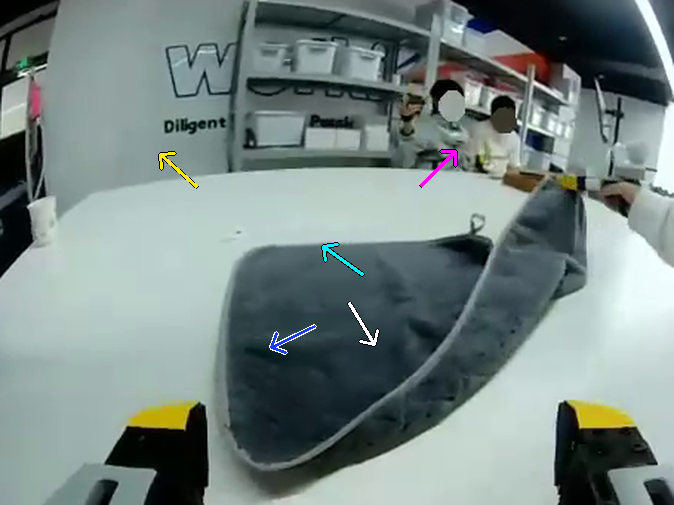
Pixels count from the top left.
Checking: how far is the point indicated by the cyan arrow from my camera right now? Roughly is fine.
approx. 44cm
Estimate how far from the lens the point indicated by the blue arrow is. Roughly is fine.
approx. 24cm
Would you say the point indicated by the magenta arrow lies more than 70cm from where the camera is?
yep
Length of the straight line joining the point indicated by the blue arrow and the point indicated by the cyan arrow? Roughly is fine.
approx. 21cm
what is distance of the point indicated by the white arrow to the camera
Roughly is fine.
approx. 25cm
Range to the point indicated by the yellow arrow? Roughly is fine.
approx. 221cm
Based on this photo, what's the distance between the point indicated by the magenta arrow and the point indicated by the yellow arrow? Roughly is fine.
approx. 222cm
